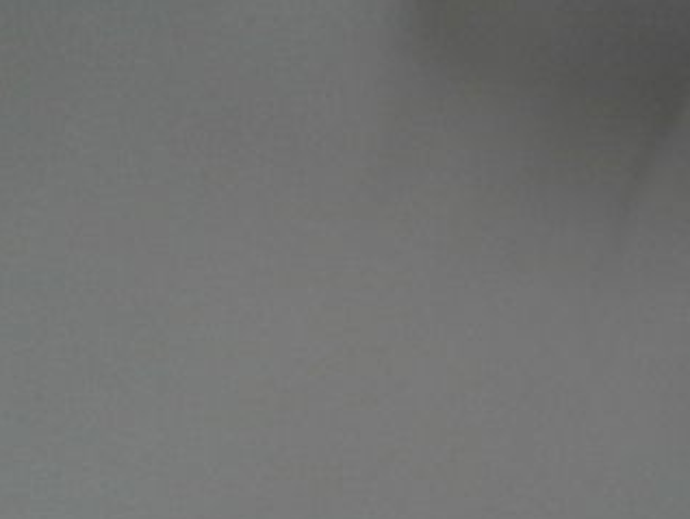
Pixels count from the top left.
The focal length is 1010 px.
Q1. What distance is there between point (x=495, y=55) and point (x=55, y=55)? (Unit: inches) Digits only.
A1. 6.7

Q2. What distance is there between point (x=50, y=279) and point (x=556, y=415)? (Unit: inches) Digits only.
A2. 7.8

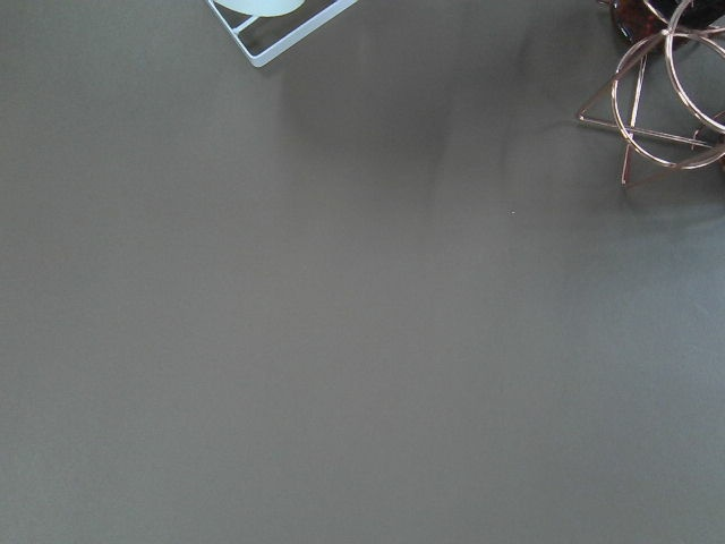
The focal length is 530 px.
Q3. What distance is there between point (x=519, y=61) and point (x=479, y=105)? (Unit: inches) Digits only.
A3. 1.8

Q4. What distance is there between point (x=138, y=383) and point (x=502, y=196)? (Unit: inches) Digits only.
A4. 11.4

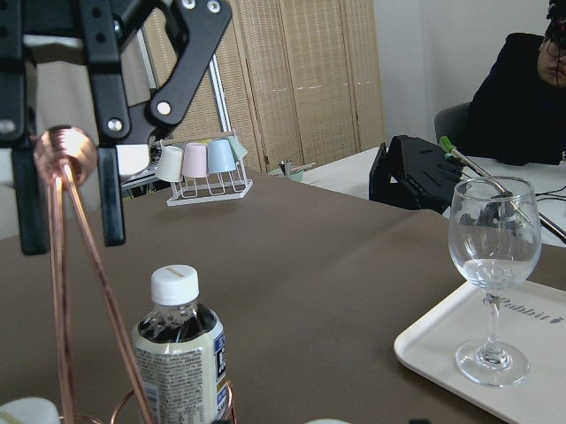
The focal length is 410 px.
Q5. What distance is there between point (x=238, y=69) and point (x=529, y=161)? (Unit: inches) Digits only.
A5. 47.9

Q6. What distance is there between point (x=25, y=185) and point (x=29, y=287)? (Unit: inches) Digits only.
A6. 31.1

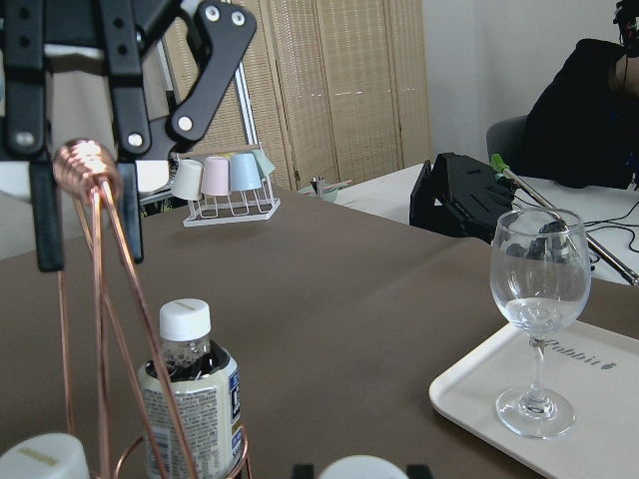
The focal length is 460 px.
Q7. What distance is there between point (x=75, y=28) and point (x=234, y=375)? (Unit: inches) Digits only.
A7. 8.0

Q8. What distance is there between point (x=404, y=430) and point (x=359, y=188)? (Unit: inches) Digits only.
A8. 48.3

